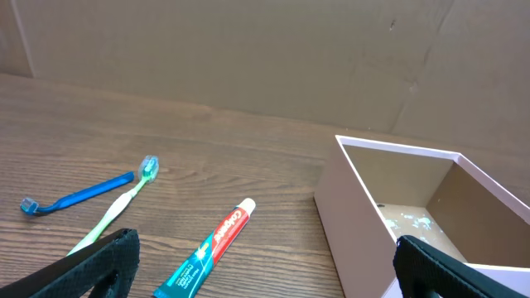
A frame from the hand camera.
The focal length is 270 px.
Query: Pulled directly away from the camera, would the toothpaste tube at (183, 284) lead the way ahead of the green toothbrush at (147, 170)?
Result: no
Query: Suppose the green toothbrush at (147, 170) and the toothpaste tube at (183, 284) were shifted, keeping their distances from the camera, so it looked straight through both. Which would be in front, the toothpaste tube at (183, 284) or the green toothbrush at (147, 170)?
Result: the toothpaste tube
